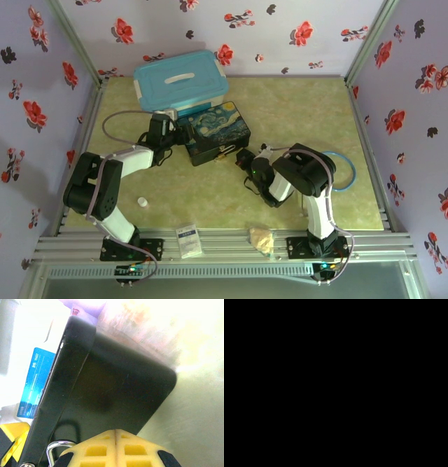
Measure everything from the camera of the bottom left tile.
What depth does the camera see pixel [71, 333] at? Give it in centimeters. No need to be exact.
I'd say 7 centimeters.
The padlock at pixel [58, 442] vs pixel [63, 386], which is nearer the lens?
Pixel [63, 386] is closer.
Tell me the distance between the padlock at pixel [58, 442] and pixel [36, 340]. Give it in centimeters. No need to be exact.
Looks like 18 centimeters.
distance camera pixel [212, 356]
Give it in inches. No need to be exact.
3 inches or so.
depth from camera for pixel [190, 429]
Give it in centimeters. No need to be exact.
Somewhere near 8 centimeters.
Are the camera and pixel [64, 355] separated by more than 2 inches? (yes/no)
yes
